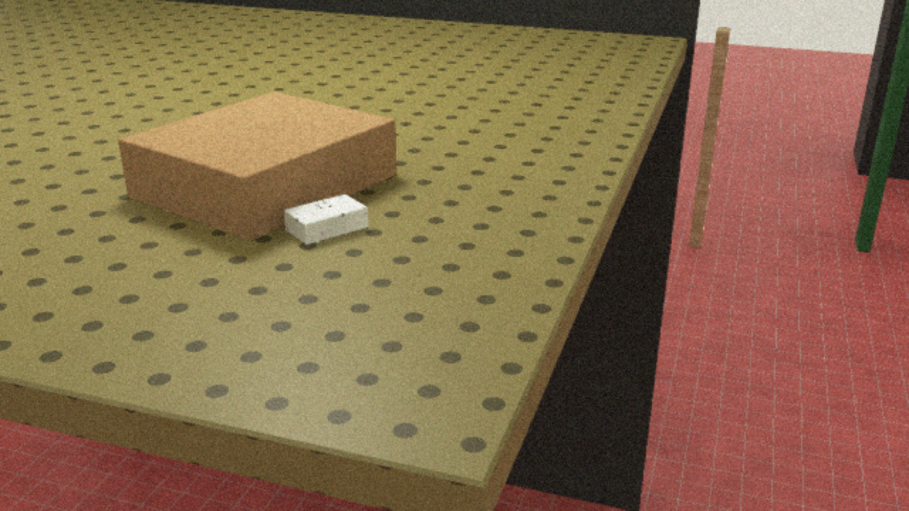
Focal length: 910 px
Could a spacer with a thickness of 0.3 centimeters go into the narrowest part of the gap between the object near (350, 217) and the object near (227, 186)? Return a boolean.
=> true
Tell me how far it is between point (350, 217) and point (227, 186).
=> about 8.7 centimeters
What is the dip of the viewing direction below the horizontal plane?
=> about 26 degrees
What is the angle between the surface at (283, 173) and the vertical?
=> about 0 degrees
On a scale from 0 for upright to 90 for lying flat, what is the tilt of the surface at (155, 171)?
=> about 0 degrees
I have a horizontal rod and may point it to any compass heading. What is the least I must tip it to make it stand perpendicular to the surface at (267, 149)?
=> about 90 degrees
